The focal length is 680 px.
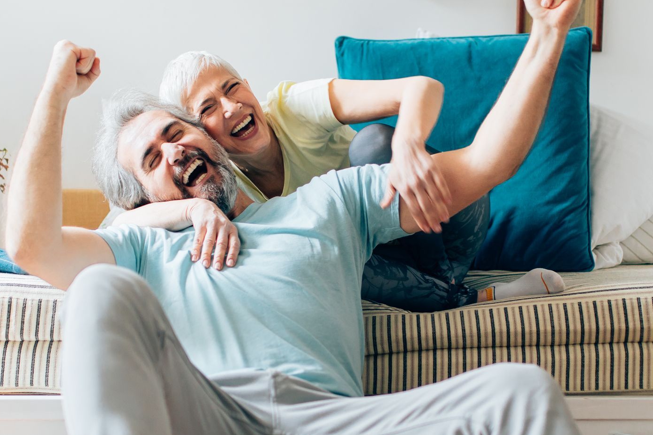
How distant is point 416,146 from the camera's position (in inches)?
45.6

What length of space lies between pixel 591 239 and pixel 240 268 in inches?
44.0

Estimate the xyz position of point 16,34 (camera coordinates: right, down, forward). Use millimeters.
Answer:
(-967, -571, 2103)

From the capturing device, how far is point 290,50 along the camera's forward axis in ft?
7.14

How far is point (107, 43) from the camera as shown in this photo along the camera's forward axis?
2126 millimetres

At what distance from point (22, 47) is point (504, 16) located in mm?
1535

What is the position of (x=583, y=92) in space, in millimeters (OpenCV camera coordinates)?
(701, -340, 1850)

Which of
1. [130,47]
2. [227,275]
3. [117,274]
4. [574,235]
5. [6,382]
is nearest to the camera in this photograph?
[117,274]

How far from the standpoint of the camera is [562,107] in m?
1.81

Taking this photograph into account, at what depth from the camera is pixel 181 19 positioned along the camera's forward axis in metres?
2.14

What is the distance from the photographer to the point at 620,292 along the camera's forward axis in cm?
138

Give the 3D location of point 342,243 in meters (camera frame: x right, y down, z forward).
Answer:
(0.03, 0.04, 1.18)

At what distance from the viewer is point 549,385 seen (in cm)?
79

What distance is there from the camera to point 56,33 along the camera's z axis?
6.94ft

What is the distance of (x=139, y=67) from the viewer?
214 cm

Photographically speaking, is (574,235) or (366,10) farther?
(366,10)

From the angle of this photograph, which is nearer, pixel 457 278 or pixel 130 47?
pixel 457 278

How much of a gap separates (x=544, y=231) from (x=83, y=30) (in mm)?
1509

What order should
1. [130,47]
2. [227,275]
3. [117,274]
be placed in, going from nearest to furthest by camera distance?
1. [117,274]
2. [227,275]
3. [130,47]

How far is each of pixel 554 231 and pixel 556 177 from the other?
0.15m

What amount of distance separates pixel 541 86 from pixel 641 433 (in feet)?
2.44

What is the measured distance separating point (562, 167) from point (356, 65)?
627 mm

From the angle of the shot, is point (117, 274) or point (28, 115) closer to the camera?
point (117, 274)
